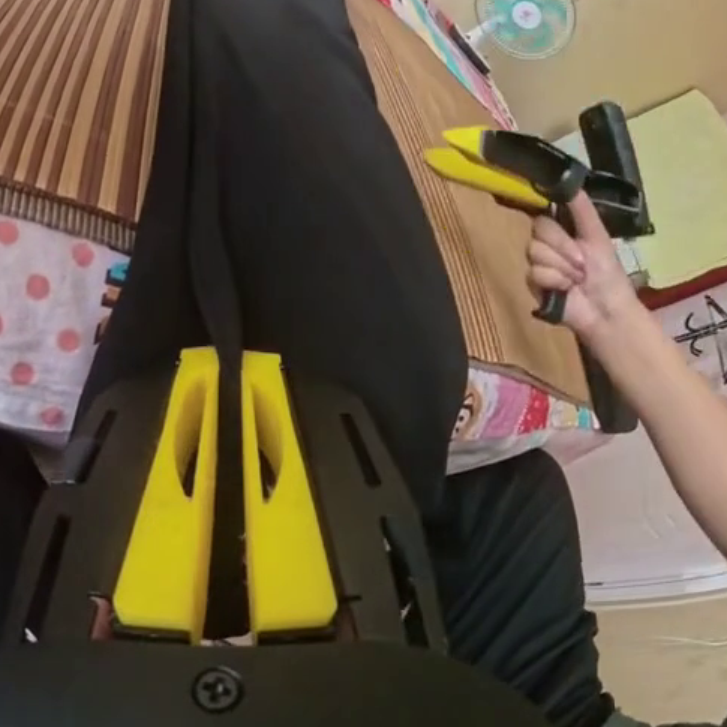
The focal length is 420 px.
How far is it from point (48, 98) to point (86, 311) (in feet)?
0.374

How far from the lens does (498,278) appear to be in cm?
59.4

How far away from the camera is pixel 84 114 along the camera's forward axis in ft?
0.514

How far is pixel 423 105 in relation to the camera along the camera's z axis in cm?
66.3

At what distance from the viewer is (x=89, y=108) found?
0.160 meters

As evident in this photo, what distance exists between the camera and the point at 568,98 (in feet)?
7.243

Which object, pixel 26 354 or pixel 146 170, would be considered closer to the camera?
pixel 26 354

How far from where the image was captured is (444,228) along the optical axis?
1.616ft

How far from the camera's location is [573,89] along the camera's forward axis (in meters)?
2.135

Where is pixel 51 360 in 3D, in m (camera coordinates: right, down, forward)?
(-0.127, -0.001, 0.142)

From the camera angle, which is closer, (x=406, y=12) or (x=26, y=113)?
(x=26, y=113)

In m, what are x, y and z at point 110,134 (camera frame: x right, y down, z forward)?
(-0.120, -0.119, 0.168)

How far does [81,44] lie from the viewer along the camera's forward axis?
6.43 inches

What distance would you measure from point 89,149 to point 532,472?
0.689 metres

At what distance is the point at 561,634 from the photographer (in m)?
0.474

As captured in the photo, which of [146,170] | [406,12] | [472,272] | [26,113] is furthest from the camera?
[406,12]

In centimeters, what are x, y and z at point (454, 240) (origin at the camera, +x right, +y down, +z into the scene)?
(11.4, -14.4, 50.3)

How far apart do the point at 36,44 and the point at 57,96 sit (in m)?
0.045

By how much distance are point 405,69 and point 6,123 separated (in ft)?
2.452

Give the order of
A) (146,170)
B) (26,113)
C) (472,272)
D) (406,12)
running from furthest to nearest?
(406,12)
(472,272)
(146,170)
(26,113)

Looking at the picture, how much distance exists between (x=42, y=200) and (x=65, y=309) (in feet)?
0.159

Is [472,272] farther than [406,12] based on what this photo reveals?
No

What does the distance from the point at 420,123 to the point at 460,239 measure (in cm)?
22.0
